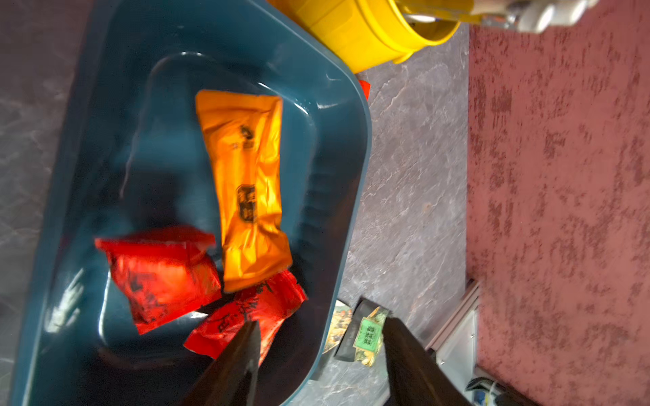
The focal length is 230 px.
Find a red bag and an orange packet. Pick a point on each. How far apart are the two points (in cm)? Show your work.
Red bag: pixel (163, 271), depth ≈ 13.0 cm
Orange packet: pixel (240, 120), depth ≈ 15.4 cm
Offset across the image ≈ 9.5 cm
Depth offset = 15.4 − 13.0 = 2.4 cm
Straight-line distance = √(offset across the image² + depth offset²) = √(9.5² + 2.4²) = 9.8 cm
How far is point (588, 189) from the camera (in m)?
0.366
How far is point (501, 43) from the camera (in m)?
0.392
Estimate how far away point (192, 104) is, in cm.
16.1
